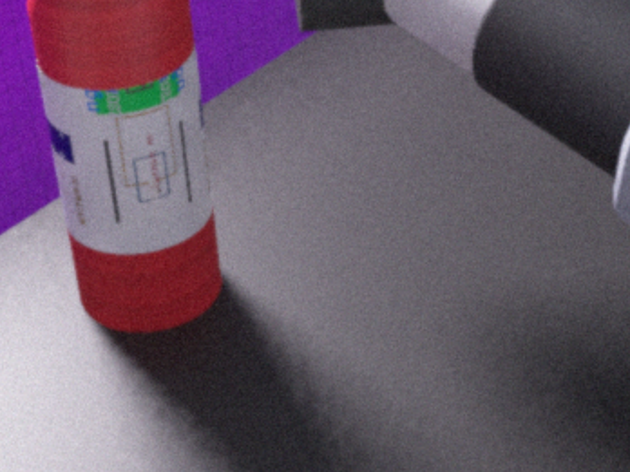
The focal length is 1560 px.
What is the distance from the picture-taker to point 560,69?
1.783 feet

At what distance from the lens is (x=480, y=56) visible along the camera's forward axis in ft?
1.859

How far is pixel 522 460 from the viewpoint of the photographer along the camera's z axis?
1.866 feet

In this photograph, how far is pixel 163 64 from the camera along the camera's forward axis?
0.575m

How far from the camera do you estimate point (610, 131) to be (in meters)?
0.535

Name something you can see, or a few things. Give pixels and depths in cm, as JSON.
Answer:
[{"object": "bottle", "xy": [116, 66], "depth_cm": 56.7}]

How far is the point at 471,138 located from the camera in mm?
743
